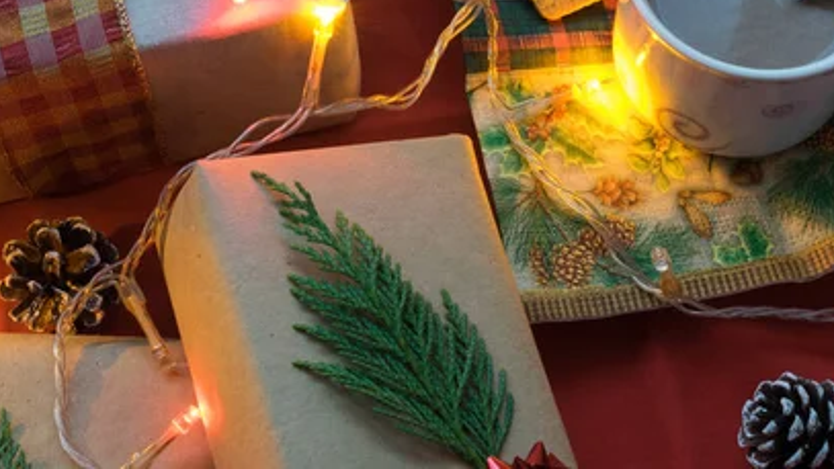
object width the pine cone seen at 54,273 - 36mm.
